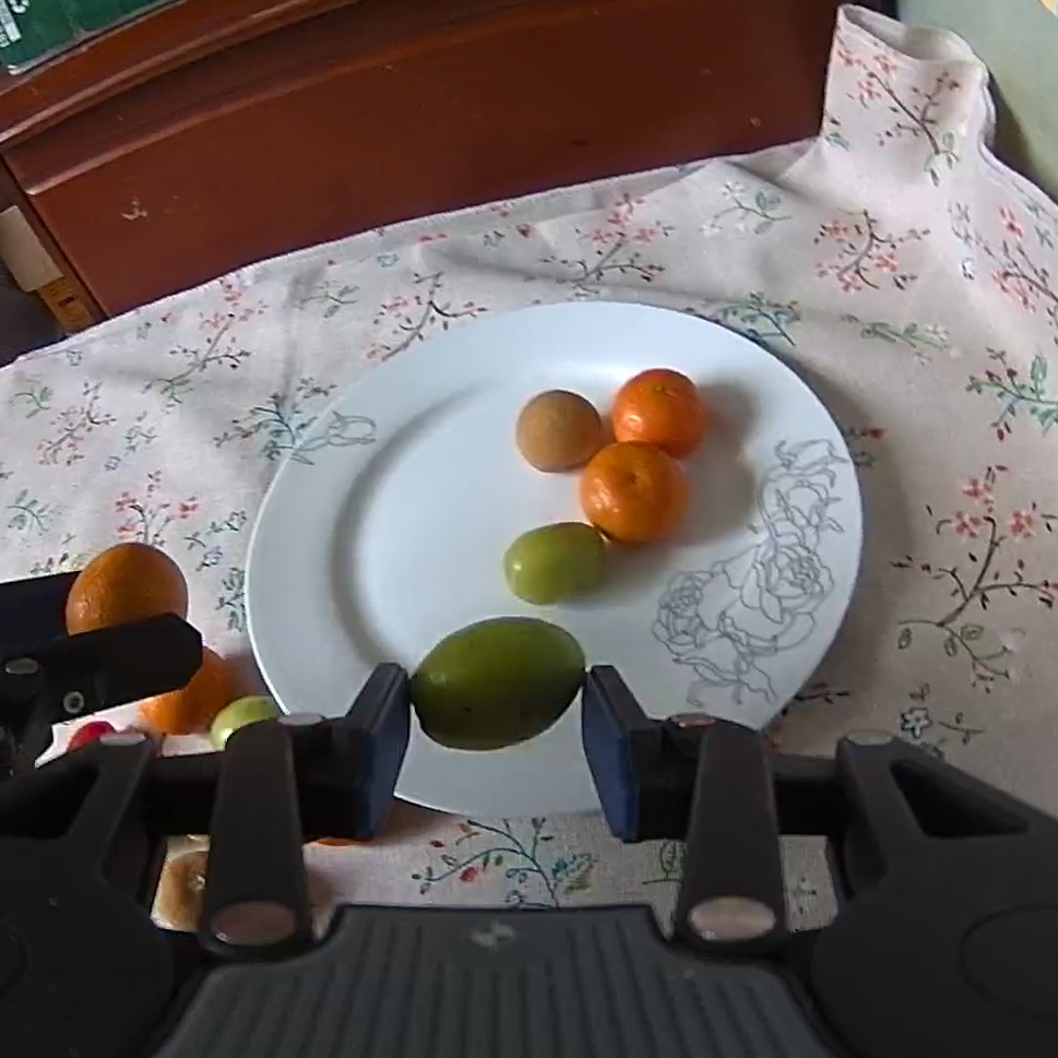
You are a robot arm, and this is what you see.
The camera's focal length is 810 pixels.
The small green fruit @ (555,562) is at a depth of 240 millimetres.
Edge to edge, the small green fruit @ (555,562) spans 32 millimetres.
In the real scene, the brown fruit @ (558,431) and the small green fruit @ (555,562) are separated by 53 millimetres, point to point.
